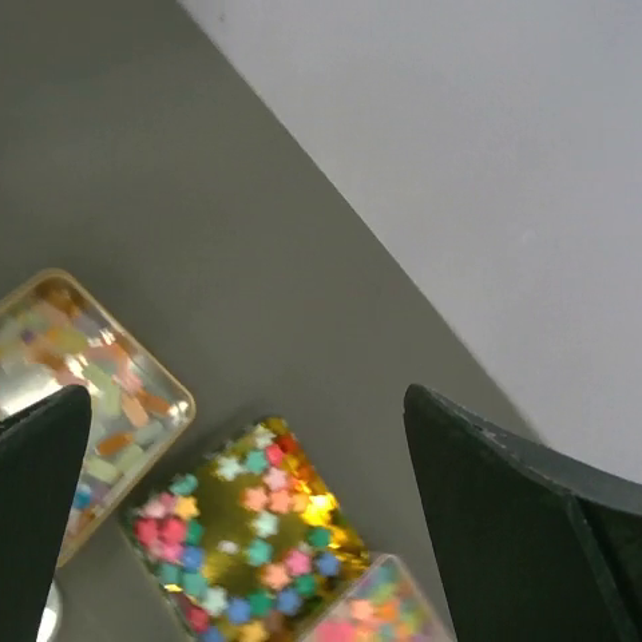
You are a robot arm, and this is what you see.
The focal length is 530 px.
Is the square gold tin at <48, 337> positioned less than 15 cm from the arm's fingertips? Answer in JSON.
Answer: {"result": false}
